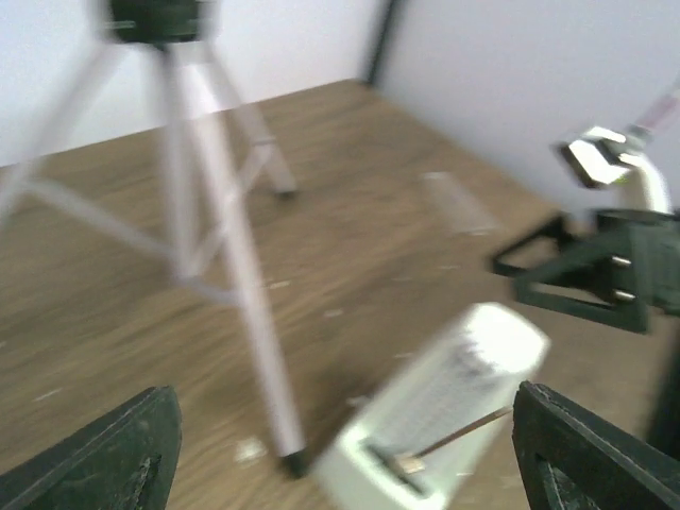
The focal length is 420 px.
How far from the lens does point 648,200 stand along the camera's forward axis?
0.900 feet

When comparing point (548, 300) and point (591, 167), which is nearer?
point (548, 300)

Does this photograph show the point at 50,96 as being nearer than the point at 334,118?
Yes

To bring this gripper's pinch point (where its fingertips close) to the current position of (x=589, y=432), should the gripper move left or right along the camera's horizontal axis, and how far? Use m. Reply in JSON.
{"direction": "right", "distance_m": 0.040}

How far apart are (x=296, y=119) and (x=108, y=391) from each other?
20.19 inches

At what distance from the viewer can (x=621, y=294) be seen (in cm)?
24.8

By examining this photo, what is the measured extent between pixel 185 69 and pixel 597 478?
25.0cm

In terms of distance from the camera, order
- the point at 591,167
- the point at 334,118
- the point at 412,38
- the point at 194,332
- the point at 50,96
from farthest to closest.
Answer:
the point at 412,38 → the point at 334,118 → the point at 50,96 → the point at 194,332 → the point at 591,167

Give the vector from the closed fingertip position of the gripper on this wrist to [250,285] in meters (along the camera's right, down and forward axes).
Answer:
(-0.062, -0.017, 0.176)

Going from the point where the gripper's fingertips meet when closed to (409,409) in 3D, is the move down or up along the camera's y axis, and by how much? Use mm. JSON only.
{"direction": "down", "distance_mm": 61}

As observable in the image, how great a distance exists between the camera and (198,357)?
378mm

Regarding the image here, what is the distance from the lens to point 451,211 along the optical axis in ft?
2.022

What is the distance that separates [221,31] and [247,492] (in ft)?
1.902

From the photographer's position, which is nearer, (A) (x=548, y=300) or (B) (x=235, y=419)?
(A) (x=548, y=300)

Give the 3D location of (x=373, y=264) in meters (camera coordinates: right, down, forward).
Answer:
(0.036, 0.007, 0.509)

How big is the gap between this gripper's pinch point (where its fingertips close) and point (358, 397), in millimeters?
306

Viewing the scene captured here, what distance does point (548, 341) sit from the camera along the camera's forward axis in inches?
19.15

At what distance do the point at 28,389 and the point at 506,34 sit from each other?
79.7 centimetres

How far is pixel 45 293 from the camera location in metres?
0.386

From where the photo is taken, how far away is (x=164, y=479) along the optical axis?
0.087m

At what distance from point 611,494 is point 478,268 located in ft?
1.658

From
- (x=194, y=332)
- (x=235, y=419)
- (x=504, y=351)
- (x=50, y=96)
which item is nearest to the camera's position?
(x=504, y=351)

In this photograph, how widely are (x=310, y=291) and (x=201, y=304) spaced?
0.115 metres

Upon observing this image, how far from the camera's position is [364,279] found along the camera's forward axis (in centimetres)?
48.8

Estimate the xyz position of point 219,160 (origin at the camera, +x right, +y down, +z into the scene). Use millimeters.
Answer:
(-74, -58, 247)

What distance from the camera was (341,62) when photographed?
81.3cm

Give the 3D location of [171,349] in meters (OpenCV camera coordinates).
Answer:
(-0.158, 0.082, 0.378)
